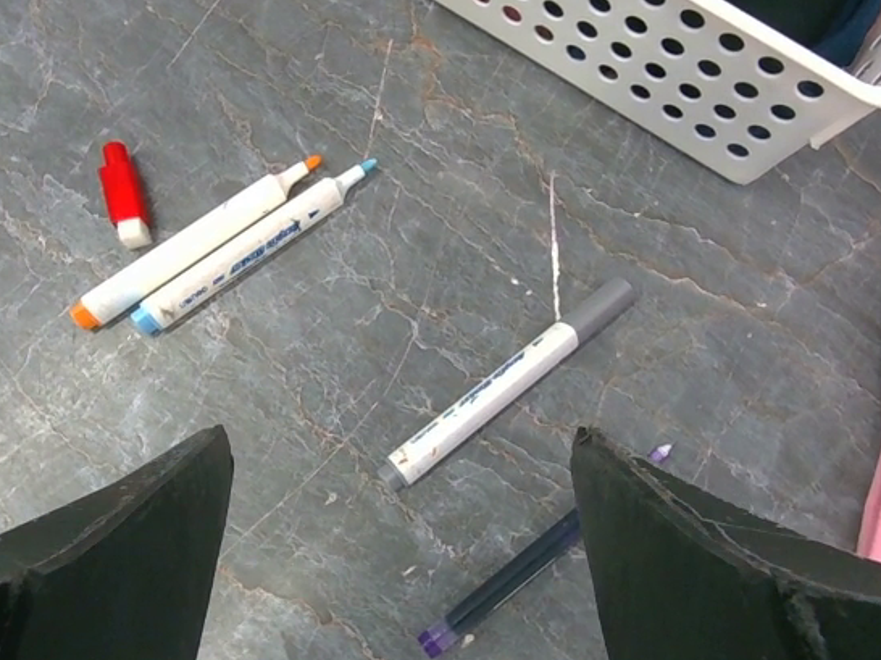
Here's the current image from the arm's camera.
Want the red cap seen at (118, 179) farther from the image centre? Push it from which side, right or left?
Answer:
right
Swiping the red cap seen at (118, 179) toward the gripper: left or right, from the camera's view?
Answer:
right
